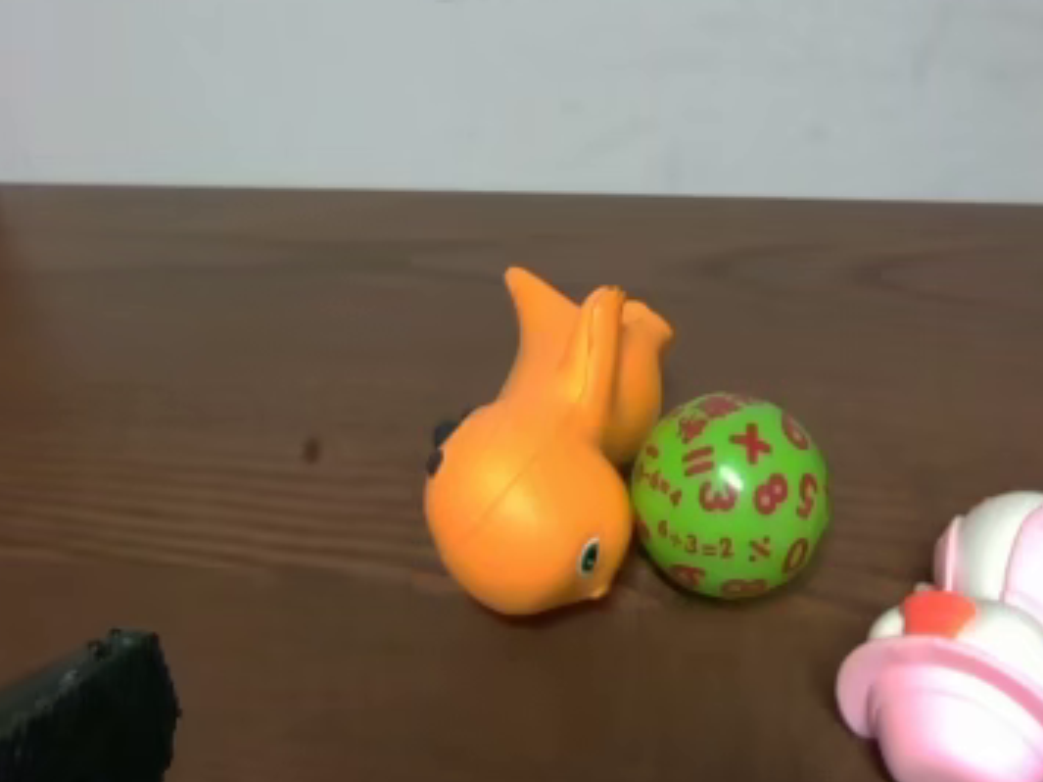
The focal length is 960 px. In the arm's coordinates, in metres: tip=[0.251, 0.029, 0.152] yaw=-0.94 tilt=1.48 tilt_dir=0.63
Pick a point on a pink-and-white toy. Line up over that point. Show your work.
Pink-and-white toy: at (947, 686)
Going straight down, the gripper lands: below the picture
Offset right in the picture: about 0.085 m
Offset up in the picture: about 0.100 m
Picture right, in the arm's axes = (cos(yaw), sin(yaw)) = (cos(-0.94), sin(-0.94)) = (0.590, -0.808)
Picture up, in the arm's axes = (-sin(yaw), cos(yaw)) = (0.808, 0.590)
Move = offset right * picture right + offset up * picture up = 0.085 * (0.590, -0.808) + 0.100 * (0.808, 0.590) = (0.131, -0.010) m
New position = tip + move = (0.251, 0.029) + (0.131, -0.010) = (0.382, 0.019) m
Distance to move = sqrt(0.131^2 + (-0.010)^2) = 0.131 m
Already lined up (within 0.02 m)? 0.131 >= 0.02, so no
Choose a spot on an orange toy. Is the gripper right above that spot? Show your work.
Orange toy: at (524, 495)
Going straight down, the gripper lands: below the picture
Offset right in the picture: about -0.028 m
Offset up in the picture: about 0.164 m
Picture right, in the arm's axes = (cos(yaw), sin(yaw)) = (cos(-0.94), sin(-0.94)) = (0.590, -0.808)
Picture up, in the arm's axes = (-sin(yaw), cos(yaw)) = (0.808, 0.590)
Move = offset right * picture right + offset up * picture up = -0.028 * (0.590, -0.808) + 0.164 * (0.808, 0.590) = (0.116, 0.119) m
New position = tip + move = (0.251, 0.029) + (0.116, 0.119) = (0.367, 0.148) m
Distance to move = sqrt(0.116^2 + 0.119^2) = 0.166 m
Lined up (within 0.02 m)? 0.166 >= 0.02, so no
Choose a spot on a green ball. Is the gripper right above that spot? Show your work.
Green ball: at (733, 465)
Going straight down, the gripper lands: below the picture
Offset right in the picture: about 0.037 m
Offset up in the picture: about 0.170 m
Picture right, in the arm's axes = (cos(yaw), sin(yaw)) = (cos(-0.94), sin(-0.94)) = (0.590, -0.808)
Picture up, in the arm's axes = (-sin(yaw), cos(yaw)) = (0.808, 0.590)
Move = offset right * picture right + offset up * picture up = 0.037 * (0.590, -0.808) + 0.170 * (0.808, 0.590) = (0.159, 0.070) m
New position = tip + move = (0.251, 0.029) + (0.159, 0.070) = (0.410, 0.099) m
Distance to move = sqrt(0.159^2 + 0.070^2) = 0.174 m
Lined up (within 0.02 m)? 0.174 >= 0.02, so no
